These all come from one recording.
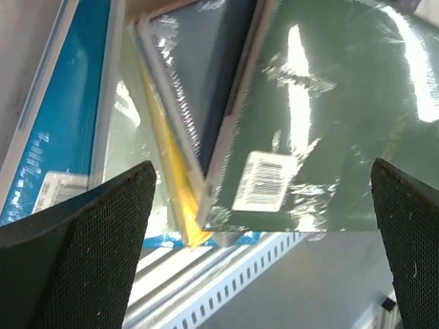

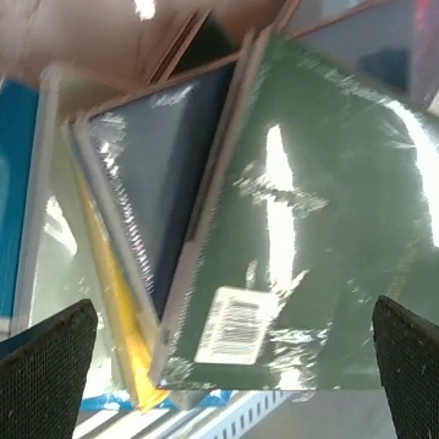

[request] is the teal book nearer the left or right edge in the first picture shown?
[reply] right
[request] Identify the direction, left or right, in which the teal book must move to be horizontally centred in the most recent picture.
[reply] left
